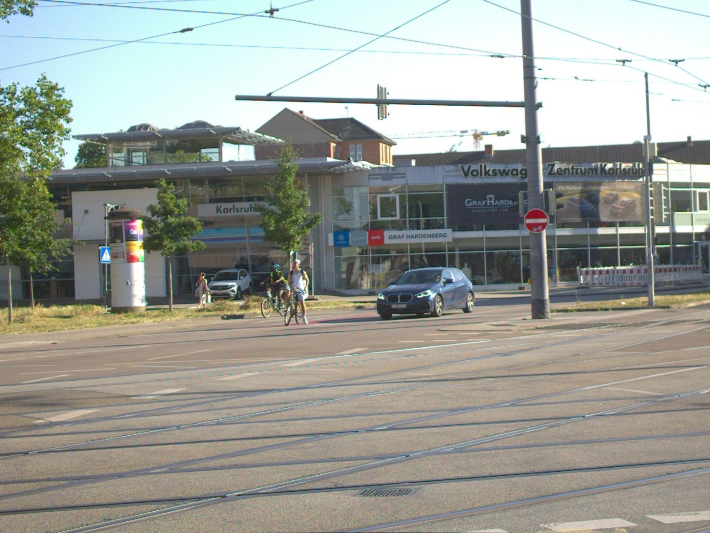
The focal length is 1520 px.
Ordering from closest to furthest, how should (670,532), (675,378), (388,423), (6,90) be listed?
1. (670,532)
2. (388,423)
3. (675,378)
4. (6,90)

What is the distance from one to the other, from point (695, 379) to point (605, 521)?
10304 mm

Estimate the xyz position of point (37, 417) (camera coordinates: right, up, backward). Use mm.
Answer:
(-3439, -1623, -16559)

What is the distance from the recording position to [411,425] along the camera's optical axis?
47.5 ft

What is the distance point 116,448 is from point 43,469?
142 cm

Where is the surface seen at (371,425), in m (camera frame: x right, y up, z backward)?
(0.15, -1.50, -14.47)

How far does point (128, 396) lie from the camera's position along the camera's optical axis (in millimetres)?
19015

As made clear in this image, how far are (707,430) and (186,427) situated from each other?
502cm

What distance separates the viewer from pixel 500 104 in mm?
38070

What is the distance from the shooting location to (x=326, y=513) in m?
9.26

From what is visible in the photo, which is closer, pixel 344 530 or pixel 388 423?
pixel 344 530

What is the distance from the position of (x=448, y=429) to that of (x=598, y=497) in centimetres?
444

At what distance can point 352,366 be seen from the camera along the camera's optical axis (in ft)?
77.2

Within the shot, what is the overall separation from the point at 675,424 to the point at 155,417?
18.4 ft

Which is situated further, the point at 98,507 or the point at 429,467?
the point at 429,467

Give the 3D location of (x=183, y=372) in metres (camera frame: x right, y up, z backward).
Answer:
(-2.63, -1.62, -23.36)

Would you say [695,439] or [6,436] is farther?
[6,436]

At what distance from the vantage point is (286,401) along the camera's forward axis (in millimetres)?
17604

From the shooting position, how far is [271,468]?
11.6 metres

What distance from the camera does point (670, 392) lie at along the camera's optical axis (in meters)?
17.0

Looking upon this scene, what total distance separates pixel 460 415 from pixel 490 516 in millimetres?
6048

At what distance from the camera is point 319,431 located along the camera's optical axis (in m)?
14.2

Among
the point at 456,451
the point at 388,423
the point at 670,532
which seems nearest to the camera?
the point at 670,532
